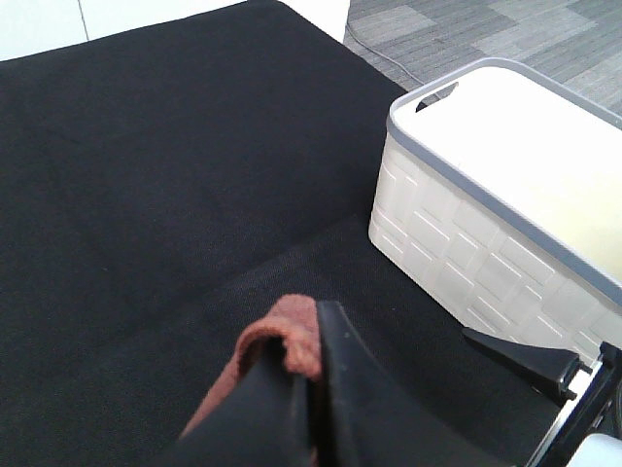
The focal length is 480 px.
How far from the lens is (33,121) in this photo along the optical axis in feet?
2.503

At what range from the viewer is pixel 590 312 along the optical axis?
0.448 metres

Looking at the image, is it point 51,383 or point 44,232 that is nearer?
point 51,383

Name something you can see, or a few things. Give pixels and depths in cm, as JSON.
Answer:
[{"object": "white bin", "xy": [505, 204], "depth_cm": 46.2}, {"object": "towel", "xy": [293, 341], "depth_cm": 9.4}]

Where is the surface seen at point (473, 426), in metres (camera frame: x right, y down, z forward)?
(0.176, 0.230, 0.520)

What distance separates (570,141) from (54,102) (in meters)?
0.784

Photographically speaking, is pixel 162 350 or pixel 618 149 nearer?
pixel 162 350

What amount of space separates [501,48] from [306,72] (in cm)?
206.5

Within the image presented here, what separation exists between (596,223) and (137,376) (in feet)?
1.974

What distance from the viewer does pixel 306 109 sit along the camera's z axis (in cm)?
86.1

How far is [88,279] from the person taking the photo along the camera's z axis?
58.6 centimetres

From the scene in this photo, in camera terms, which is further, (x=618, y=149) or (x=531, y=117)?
(x=531, y=117)

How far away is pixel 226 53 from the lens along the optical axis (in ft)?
3.142

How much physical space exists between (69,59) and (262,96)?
0.359 meters

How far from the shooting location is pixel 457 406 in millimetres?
532

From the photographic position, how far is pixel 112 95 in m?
0.827

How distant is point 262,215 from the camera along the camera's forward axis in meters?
0.683

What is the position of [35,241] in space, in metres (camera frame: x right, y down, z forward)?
(-0.347, 0.038, 0.614)
